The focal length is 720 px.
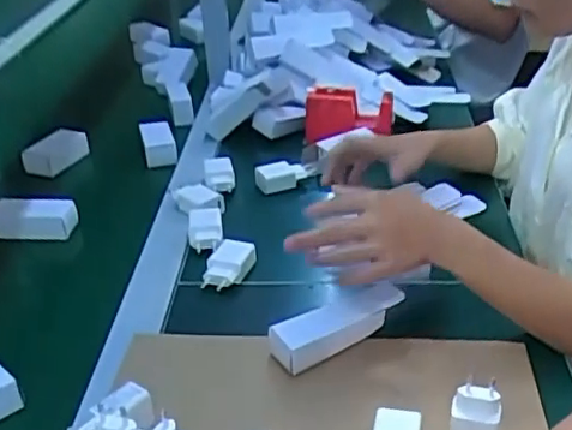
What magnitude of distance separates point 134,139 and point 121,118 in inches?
1.56

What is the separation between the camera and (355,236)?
2.104ft

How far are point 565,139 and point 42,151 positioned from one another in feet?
2.471

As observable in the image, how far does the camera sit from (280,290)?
0.811 meters

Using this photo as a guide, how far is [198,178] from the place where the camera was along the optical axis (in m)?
0.977

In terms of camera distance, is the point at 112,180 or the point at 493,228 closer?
the point at 493,228

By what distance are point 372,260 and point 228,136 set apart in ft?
1.797

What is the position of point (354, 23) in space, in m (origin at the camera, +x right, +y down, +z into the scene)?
(0.127, -0.346, 1.343)

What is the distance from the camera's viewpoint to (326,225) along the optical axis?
2.170 ft

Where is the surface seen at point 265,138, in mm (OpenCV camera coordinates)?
(-29, -116, 1137)

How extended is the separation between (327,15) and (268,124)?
0.312m

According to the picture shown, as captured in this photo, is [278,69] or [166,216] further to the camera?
[278,69]

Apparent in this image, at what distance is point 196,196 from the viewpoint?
93.0cm

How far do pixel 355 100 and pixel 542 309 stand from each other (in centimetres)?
54.3

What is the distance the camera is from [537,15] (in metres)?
0.759

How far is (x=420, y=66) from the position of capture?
1.381 m

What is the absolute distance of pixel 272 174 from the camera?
3.285 ft

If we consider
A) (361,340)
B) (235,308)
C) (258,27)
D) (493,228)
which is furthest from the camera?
(258,27)

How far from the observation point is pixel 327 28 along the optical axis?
1.299 m

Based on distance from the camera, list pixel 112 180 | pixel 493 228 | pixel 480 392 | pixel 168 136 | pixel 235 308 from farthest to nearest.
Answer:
1. pixel 112 180
2. pixel 168 136
3. pixel 493 228
4. pixel 235 308
5. pixel 480 392

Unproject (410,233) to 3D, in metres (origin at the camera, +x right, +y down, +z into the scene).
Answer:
(0.116, 0.017, 0.663)

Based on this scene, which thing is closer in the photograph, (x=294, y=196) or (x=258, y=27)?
(x=294, y=196)

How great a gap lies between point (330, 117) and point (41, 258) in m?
0.469
